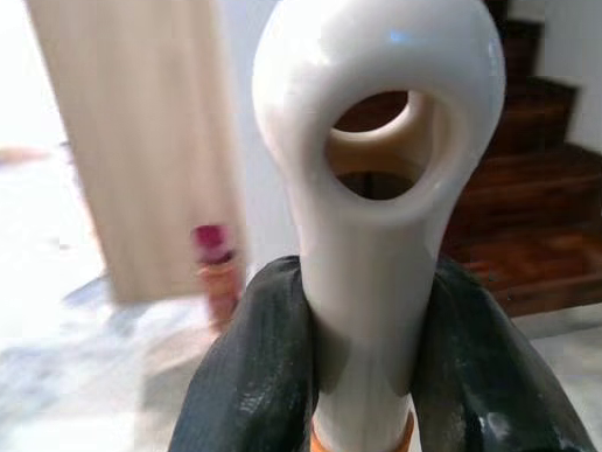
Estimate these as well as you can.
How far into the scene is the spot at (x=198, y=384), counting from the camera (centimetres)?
Close to 6.4 cm.
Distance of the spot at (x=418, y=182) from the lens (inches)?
It's about 2.5 in away.
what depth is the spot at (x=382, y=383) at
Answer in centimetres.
The spot at (x=382, y=383) sits about 8.2 cm away.
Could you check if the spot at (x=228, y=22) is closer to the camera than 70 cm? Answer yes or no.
no
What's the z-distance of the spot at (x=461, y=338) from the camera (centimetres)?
It's roughly 6.7 cm from the lens.
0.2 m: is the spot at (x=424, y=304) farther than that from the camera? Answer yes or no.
no
